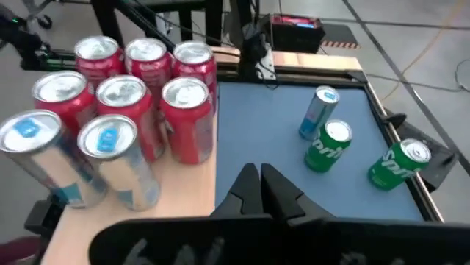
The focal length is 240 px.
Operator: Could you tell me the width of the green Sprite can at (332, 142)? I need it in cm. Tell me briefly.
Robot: Close to 6.0cm.
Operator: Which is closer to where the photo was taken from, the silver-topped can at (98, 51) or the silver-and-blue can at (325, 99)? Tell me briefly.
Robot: The silver-topped can, by the look of it.
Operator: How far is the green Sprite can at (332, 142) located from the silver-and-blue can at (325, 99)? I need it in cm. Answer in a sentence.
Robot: It's about 10.0cm.
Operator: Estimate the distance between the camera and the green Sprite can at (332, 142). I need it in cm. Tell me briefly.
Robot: 45.8cm from the camera.
